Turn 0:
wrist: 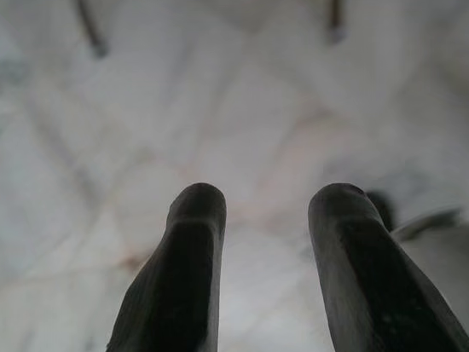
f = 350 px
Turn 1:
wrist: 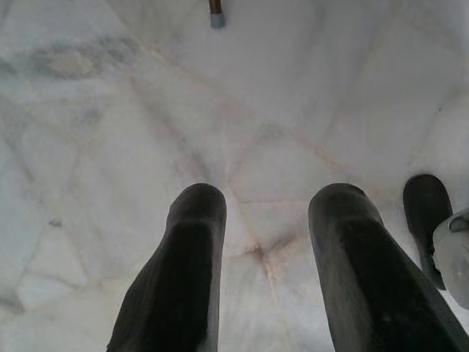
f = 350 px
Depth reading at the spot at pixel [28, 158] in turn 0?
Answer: Roughly 31.0in
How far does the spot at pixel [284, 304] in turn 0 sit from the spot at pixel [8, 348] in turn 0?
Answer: Roughly 25.5in
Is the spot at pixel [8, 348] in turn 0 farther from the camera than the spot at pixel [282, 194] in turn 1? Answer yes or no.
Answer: Yes
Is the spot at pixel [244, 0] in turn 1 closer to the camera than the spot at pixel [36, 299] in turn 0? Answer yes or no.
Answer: Yes
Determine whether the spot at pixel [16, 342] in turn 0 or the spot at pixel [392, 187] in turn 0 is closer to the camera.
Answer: The spot at pixel [392, 187] in turn 0
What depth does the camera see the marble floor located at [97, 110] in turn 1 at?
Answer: Roughly 28.1in
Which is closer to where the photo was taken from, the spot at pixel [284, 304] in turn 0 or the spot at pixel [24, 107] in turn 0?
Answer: The spot at pixel [284, 304] in turn 0
